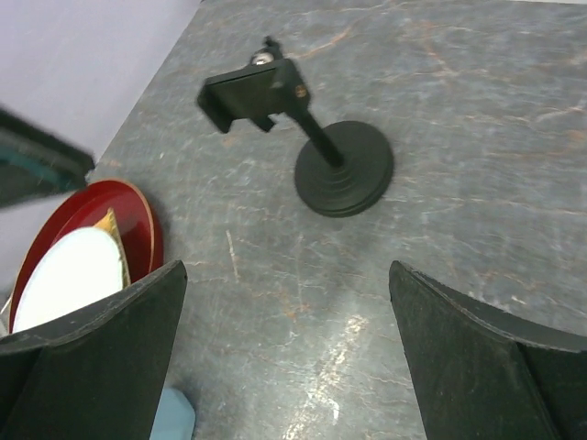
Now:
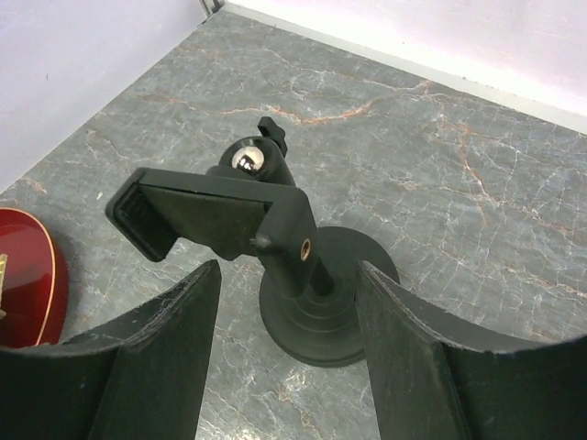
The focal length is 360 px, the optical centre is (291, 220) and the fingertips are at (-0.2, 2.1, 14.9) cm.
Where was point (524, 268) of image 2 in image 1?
[479, 112]
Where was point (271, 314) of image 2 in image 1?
[304, 192]
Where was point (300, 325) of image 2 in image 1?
[326, 191]
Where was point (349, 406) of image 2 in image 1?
[370, 234]
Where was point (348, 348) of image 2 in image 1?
[362, 194]
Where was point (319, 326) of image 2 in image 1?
[339, 187]
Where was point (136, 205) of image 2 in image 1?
[209, 98]
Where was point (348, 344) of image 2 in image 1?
[361, 191]
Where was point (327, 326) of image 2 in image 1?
[344, 185]
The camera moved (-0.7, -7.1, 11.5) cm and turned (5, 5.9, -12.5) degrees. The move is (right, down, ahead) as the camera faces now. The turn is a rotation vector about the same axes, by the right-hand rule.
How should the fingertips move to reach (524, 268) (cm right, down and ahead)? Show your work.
Match in image 1: (479, 112)
Lens distortion: small
With the camera's turn undone = (479, 112) rotated by (-5, -5.9, 12.5) degrees = (446, 186)
Parallax in y = 186 - 268 = -82 px
Pixels from centre = 186 - 220 = -34 px
Depth = (focal length * move down - pixels from centre * move ahead) / parallax = (360 * (-7.1) - (-34) * 11.5) / (-82) = (-2556 - (-391)) / (-82) = -2165 / (-82) = 26.4 cm
Right of the camera ~ 17.2 cm
Down from the camera ~ 3.5 cm
Offset = (right, down, depth) - fingertips = (17.2, 3.5, 26.4) - (-0.2, 2.1, 14.9) = (17.4, 1.4, 11.5) cm
Would closing now pinch that exact spot? no
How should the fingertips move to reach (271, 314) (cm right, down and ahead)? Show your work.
Match in image 1: (304, 192)
Lens distortion: small
With the camera's turn undone = (304, 192) rotated by (-5, -5.9, 12.5) degrees = (270, 223)
Parallax in y = 223 - 314 = -91 px
Pixels from centre = 223 - 220 = 3 px
Depth = (focal length * move down - pixels from centre * move ahead) / parallax = (360 * (-7.1) - 3 * 11.5) / (-91) = (-2556 - 34.5) / (-91) = -2590.5 / (-91) = 28.5 cm
Right of the camera = (x - centre x) * depth / focal length = (271 - 291) * 28.5 / 360 = -1.6 cm
Down from the camera = (y - centre y) * depth / focal length = (314 - 220) * 28.5 / 360 = 7.4 cm
Offset = (right, down, depth) - fingertips = (-1.6, 7.4, 28.5) - (-0.2, 2.1, 14.9) = (-1.4, 5.3, 13.6) cm
Would closing now pinch that exact spot? no
